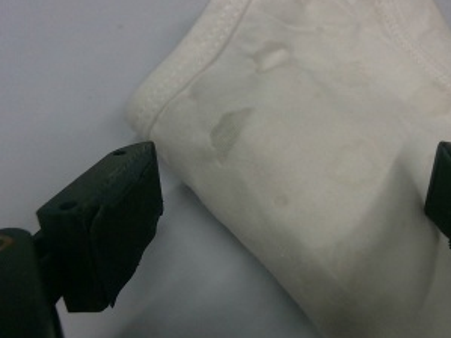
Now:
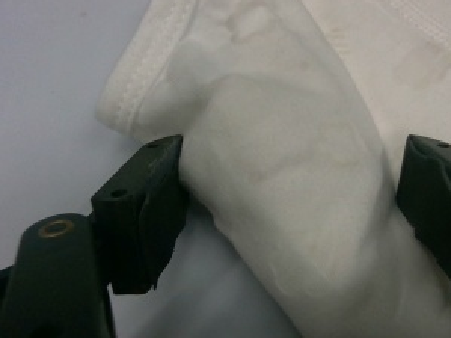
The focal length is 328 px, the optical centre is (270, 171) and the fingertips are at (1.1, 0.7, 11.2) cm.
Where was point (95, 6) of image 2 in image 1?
[130, 19]
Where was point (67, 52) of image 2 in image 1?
[100, 59]
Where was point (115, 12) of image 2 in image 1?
[149, 27]
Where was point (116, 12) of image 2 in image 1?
[150, 27]
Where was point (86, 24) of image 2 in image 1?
[121, 35]
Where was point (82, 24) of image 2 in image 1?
[117, 35]
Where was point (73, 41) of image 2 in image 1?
[107, 49]
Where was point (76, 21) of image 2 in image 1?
[111, 31]
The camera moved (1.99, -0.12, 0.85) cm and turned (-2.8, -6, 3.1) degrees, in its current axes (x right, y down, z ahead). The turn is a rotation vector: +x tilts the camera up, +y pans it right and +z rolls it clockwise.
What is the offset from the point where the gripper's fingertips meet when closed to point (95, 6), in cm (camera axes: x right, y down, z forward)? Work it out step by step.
Same point in image 1: (130, 19)
Lens distortion: small
With the camera's turn undone = (130, 19) rotated by (2.8, 6, -3.1) degrees = (158, 12)
Parallax in x = 158 - 95 = 63 px
Pixels from centre = 158 - 270 = -112 px
Depth = (focal length * move right - pixels from centre * move ahead) / parallax = (328 * 1.99 - (-112) * 0.85) / 63 = (652.72 - (-95.2)) / 63 = 747.92 / 63 = 11.9 cm
Right of the camera = (x - centre x) * depth / focal length = (95 - 270) * 11.9 / 328 = -6.3 cm
Down from the camera = (y - centre y) * depth / focal length = (6 - 171) * 11.9 / 328 = -6.0 cm
From the fingertips = (right, down, depth) - fingertips = (-6.3, -6.0, 11.9) - (1.1, 0.7, 11.2) = (-7.4, -6.7, 0.7) cm
Between the fingers? no
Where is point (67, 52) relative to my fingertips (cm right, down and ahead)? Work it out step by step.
Same point in image 1: (100, 59)
Lens distortion: small
With the camera's turn undone = (100, 59) rotated by (2.8, 6, -3.1) degrees = (133, 55)
Parallax in x = 133 - 67 = 66 px
Pixels from centre = 133 - 270 = -137 px
Depth = (focal length * move right - pixels from centre * move ahead) / parallax = (328 * 1.99 - (-137) * 0.85) / 66 = (652.72 - (-116.45)) / 66 = 769.17 / 66 = 11.7 cm
Right of the camera = (x - centre x) * depth / focal length = (67 - 270) * 11.7 / 328 = -7.2 cm
Down from the camera = (y - centre y) * depth / focal length = (52 - 171) * 11.7 / 328 = -4.2 cm
From the fingertips = (right, down, depth) - fingertips = (-7.2, -4.2, 11.7) - (1.1, 0.7, 11.2) = (-8.3, -4.9, 0.5) cm
Between the fingers? no
